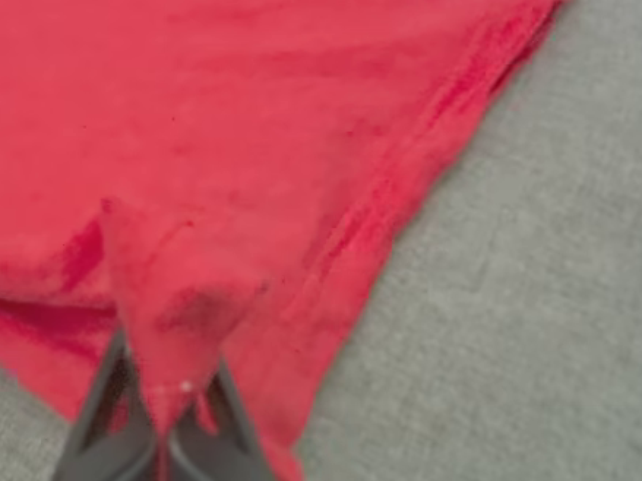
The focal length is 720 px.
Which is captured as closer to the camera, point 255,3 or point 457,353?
point 457,353

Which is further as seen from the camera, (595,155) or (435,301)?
(595,155)

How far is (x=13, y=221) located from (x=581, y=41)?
193mm

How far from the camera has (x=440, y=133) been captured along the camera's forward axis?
0.711ft

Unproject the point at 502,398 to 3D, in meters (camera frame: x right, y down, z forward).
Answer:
(0.041, 0.037, 0.176)

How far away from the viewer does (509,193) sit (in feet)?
0.698

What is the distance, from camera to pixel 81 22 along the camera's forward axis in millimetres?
222

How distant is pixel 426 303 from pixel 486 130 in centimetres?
6.6

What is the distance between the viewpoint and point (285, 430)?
158 millimetres

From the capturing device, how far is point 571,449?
0.173 metres

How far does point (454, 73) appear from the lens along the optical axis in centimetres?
23.3

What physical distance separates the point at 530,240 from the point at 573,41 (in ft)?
0.297

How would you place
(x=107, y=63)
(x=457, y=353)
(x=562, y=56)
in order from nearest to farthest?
(x=457, y=353), (x=107, y=63), (x=562, y=56)

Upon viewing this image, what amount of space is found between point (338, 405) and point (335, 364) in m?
0.010

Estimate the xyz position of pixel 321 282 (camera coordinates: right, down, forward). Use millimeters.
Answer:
(-1, 10, 180)

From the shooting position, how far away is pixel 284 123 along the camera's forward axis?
0.211 meters

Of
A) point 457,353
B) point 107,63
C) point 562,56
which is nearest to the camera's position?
point 457,353

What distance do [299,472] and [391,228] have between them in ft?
0.229

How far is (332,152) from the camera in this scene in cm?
20.7

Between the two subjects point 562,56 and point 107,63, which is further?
point 562,56

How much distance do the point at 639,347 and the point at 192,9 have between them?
160mm

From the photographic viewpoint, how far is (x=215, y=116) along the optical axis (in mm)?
208

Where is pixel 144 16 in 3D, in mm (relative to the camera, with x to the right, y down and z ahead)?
(-56, -72, 228)
